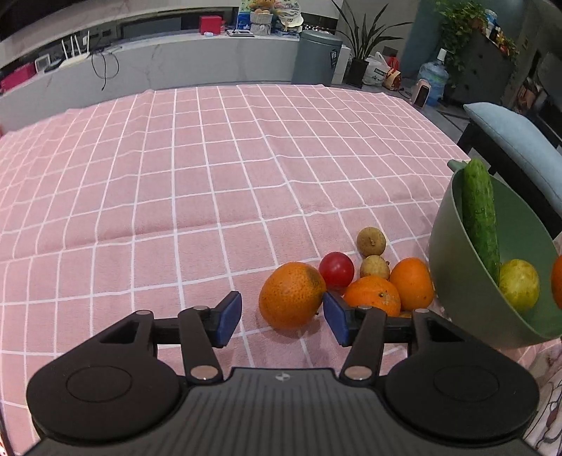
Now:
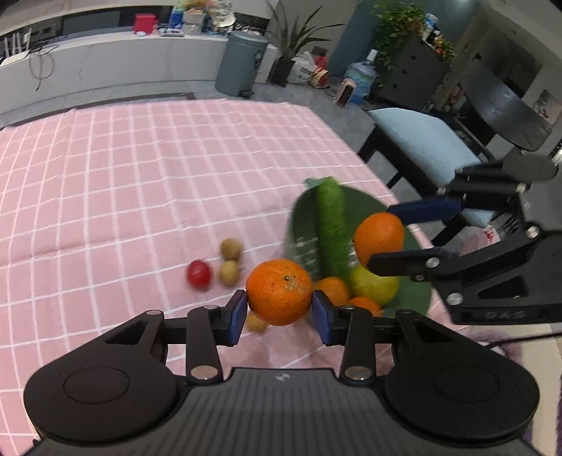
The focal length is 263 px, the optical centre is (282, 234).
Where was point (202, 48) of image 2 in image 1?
[274, 48]
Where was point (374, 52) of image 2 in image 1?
[444, 51]
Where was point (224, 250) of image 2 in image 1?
[365, 242]
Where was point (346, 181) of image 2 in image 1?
hidden
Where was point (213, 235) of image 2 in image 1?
[344, 224]
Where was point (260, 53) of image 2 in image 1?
[335, 52]
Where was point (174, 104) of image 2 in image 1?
[266, 86]
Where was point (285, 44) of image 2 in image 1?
[356, 44]
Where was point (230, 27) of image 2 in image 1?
[300, 27]
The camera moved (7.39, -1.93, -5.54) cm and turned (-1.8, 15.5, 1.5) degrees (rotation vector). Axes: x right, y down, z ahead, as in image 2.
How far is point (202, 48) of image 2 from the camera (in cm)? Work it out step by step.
In image 1: (274, 48)
Lens distortion: too large to triangulate
Estimated depth ≈ 124.3 cm
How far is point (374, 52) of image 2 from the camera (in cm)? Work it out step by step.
In image 1: (444, 51)
Lens distortion: too large to triangulate
Estimated depth ≈ 183.5 cm
